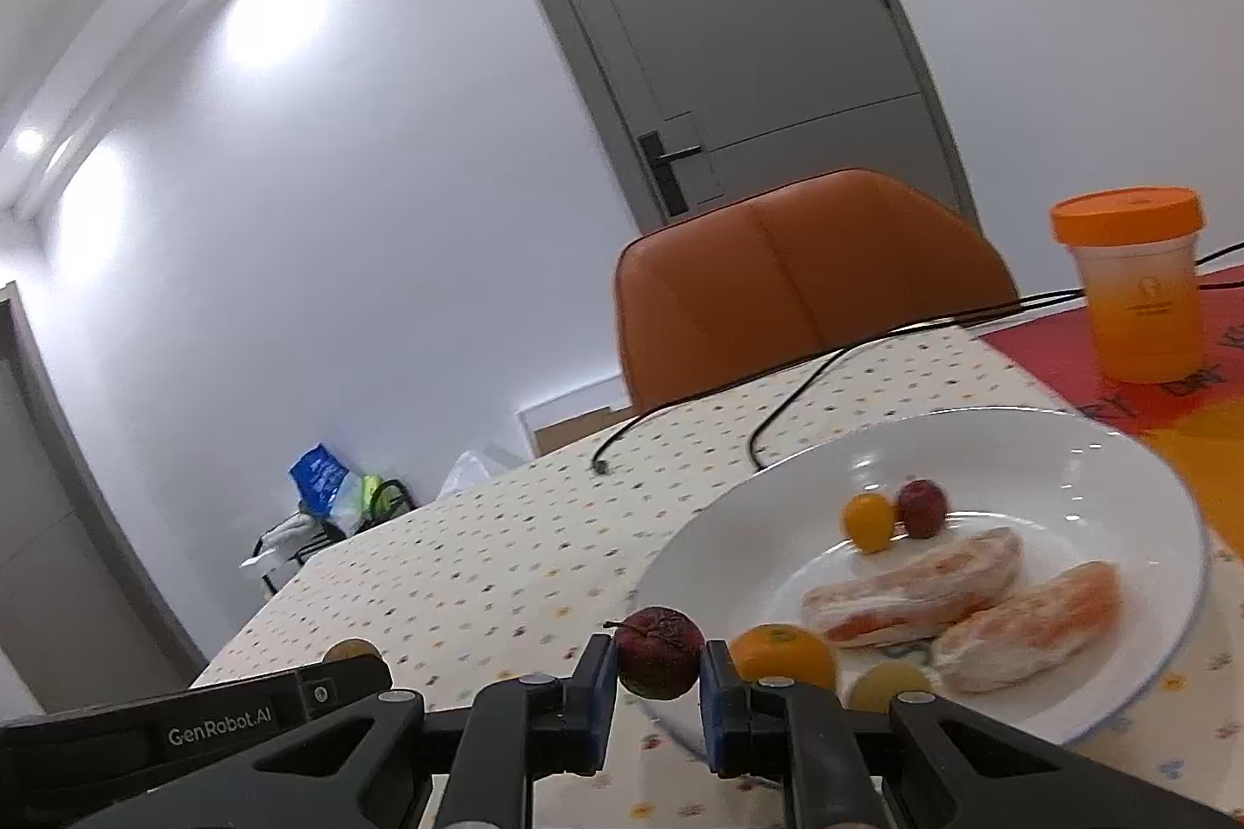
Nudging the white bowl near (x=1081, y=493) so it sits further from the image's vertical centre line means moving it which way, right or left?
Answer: Right
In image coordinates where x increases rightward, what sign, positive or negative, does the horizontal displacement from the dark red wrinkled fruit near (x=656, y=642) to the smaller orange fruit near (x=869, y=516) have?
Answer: Positive
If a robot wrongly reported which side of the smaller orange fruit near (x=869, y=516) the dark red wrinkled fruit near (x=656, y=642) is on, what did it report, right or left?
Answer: Right
